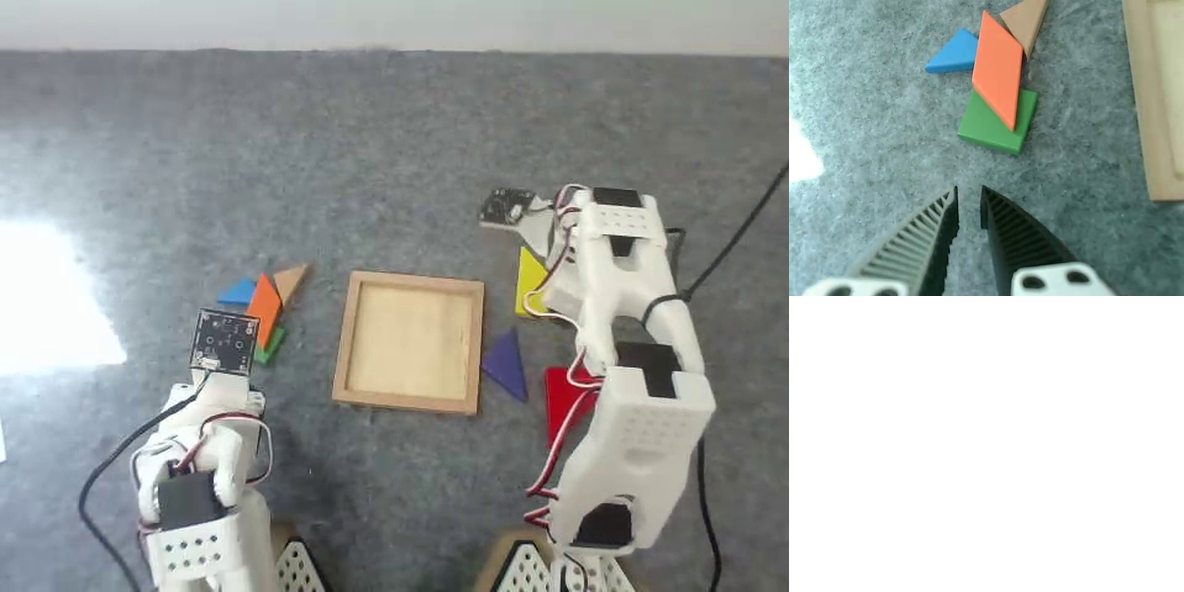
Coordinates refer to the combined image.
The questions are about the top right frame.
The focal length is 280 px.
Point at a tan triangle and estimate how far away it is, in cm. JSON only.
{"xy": [1026, 18], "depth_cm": 15.1}
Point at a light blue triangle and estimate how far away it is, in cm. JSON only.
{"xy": [952, 54], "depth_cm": 15.2}
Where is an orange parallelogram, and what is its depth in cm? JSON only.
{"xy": [998, 68], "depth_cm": 14.5}
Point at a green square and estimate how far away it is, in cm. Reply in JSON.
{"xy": [986, 133], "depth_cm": 13.9}
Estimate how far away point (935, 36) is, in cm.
15.6
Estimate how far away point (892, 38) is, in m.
0.16
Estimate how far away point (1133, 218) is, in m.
0.13
